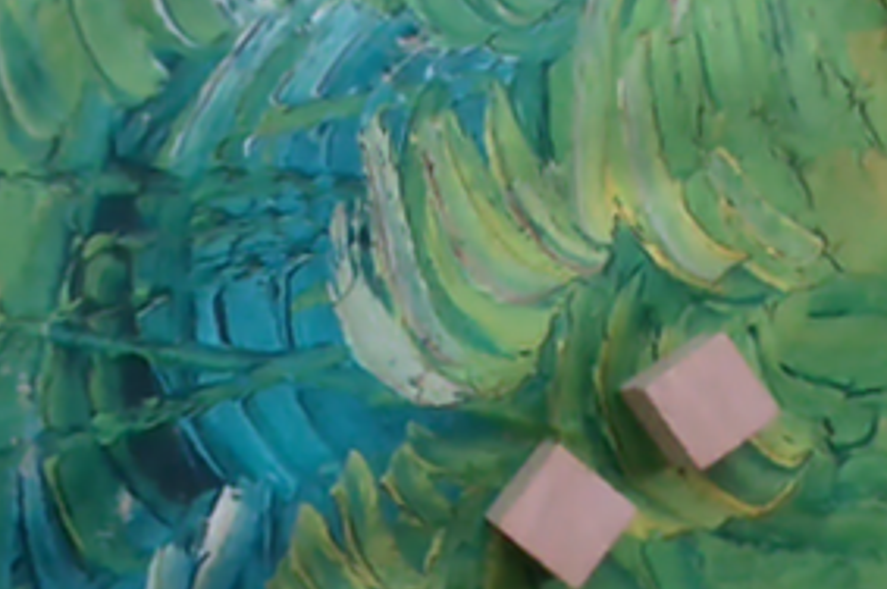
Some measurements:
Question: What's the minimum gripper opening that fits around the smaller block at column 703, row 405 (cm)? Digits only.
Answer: 2.3

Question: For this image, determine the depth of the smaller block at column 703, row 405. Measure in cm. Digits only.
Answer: 27.4

